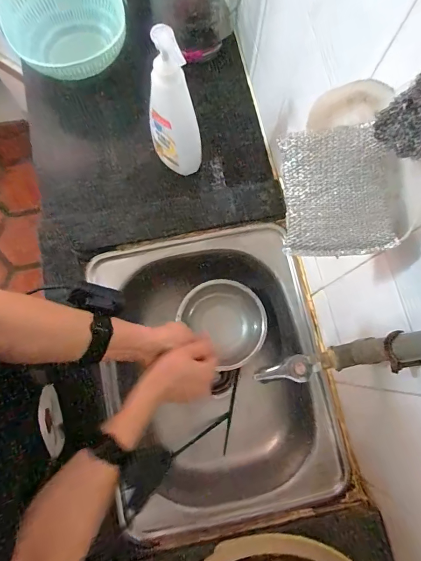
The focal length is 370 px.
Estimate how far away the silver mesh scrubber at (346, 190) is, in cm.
33.0
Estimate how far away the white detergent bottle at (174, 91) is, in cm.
58.5
